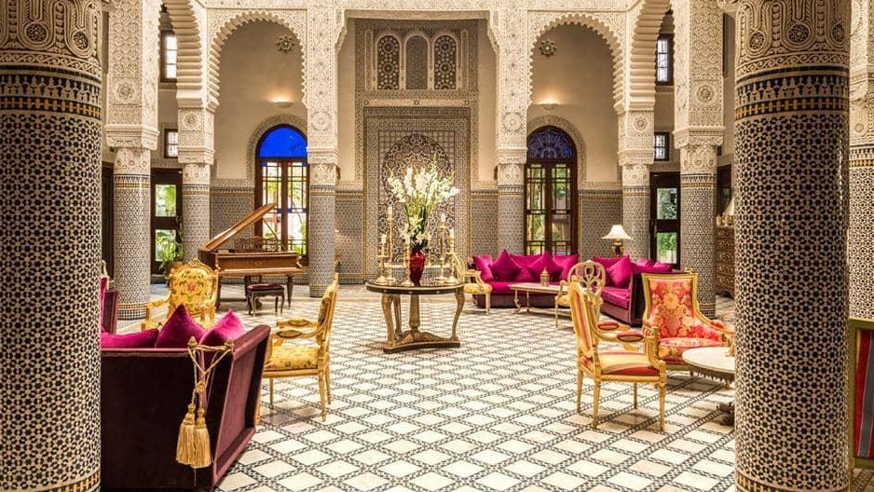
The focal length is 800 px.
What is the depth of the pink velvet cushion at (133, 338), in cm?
409.8
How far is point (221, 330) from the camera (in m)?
4.242
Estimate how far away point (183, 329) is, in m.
4.027
